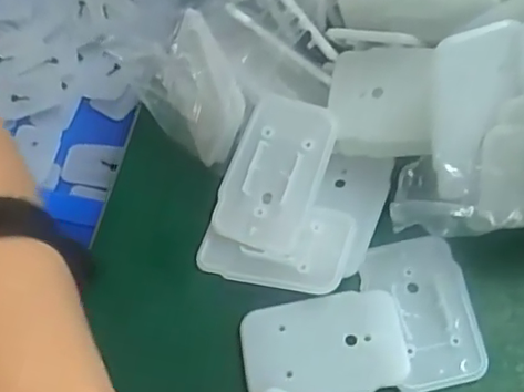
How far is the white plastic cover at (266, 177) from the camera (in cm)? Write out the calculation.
Edges: (304, 102), (244, 248)
Actual size ≈ 7.2 cm
Size in pixels = sqrt((304 - 244)^2 + (248 - 102)^2) = 158 px
Focal length ≈ 650 px
Depth = focal length * actual size / size in pixels = 650 * 7.2 / 158 = 29.6 cm
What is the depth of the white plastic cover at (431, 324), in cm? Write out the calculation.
Edges: (399, 242), (445, 389)
Actual size ≈ 6.8 cm
Size in pixels = sqrt((445 - 399)^2 + (389 - 242)^2) = 154 px
Depth = focal length * actual size / size in pixels = 650 * 6.8 / 154 = 28.7 cm
